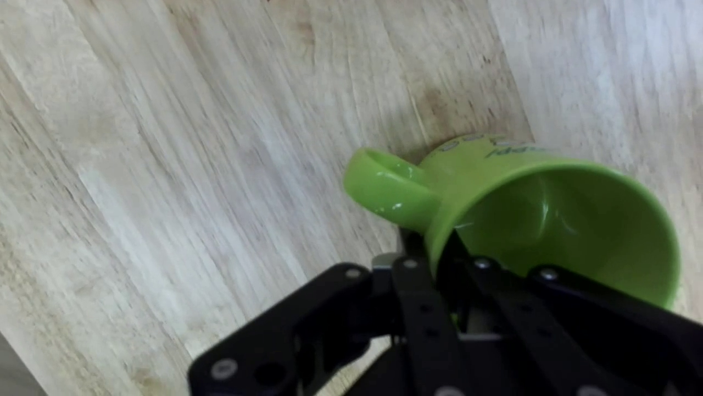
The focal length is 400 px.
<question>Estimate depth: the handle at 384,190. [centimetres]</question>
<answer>15.5 cm.</answer>
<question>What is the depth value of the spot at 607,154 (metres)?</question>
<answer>0.219 m.</answer>
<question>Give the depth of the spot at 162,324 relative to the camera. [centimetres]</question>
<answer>27.5 cm.</answer>
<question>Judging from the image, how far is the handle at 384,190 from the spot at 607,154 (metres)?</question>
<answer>0.143 m.</answer>
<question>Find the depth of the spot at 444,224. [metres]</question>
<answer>0.138 m.</answer>
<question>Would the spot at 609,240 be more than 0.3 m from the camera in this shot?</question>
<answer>No.</answer>
